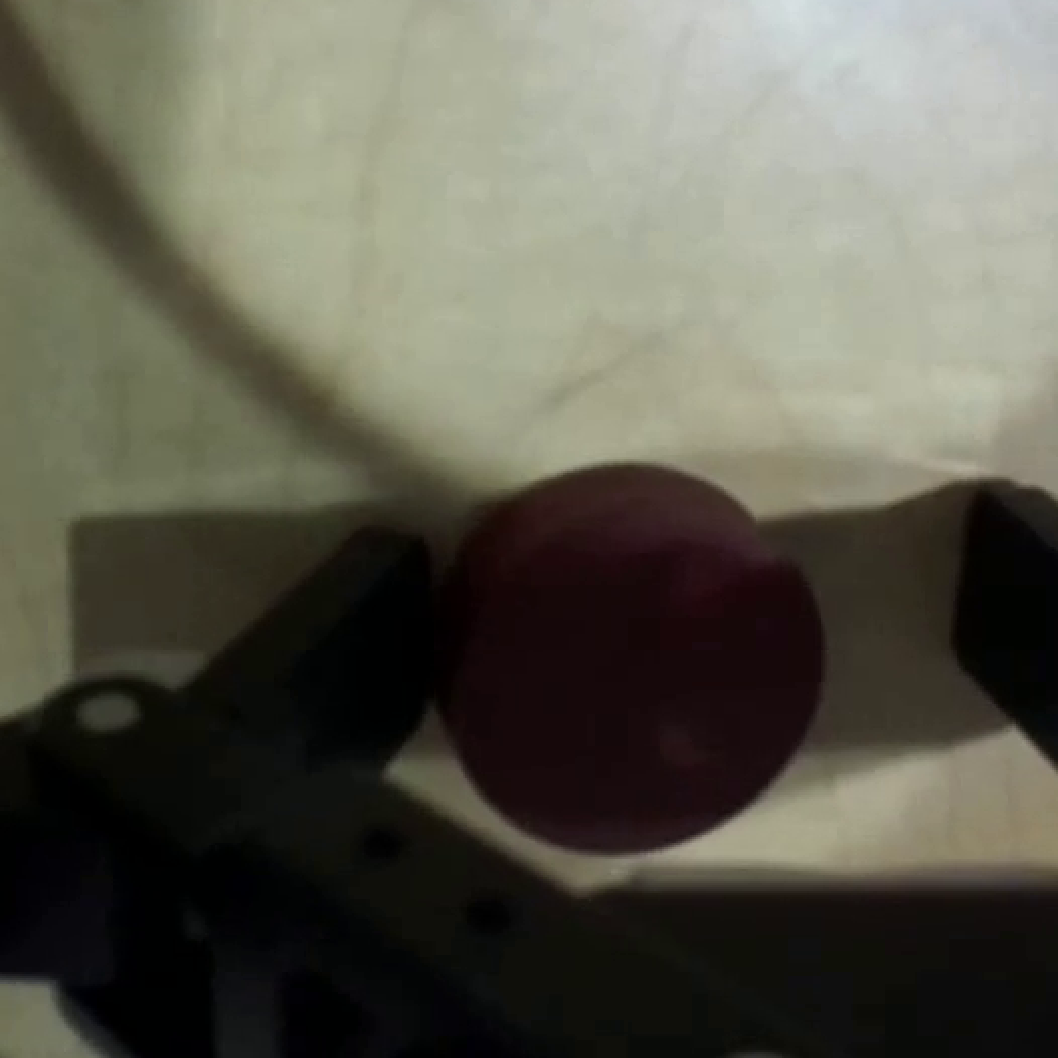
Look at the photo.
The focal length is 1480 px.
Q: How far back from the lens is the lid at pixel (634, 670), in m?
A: 0.144
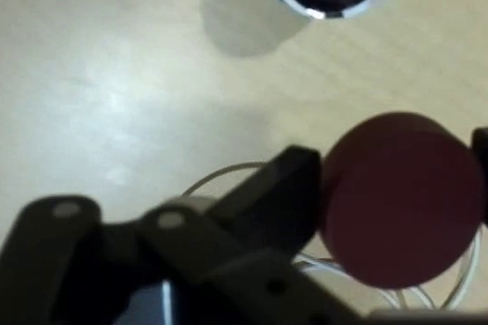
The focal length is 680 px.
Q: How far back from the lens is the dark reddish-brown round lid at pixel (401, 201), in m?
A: 0.156
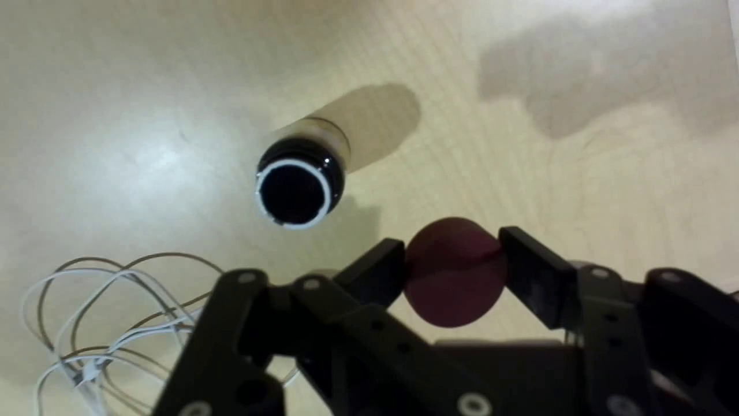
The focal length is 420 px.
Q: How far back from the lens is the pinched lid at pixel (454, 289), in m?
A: 0.159
